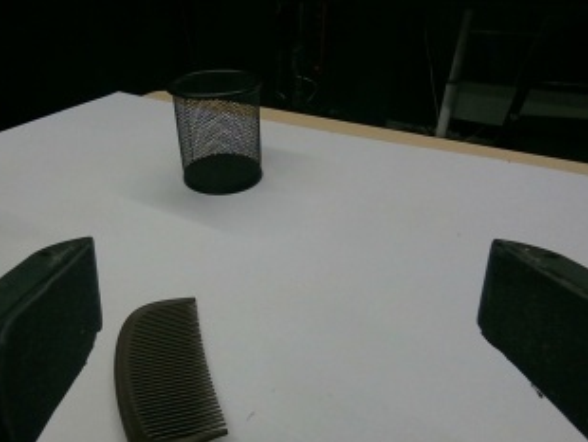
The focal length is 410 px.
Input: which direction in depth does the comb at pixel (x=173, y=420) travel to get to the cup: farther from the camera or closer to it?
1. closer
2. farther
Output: 2.
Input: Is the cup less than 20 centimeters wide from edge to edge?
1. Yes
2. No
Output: 1.
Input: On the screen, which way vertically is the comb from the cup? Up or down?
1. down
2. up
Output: 1.
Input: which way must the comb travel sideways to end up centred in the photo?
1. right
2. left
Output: 1.
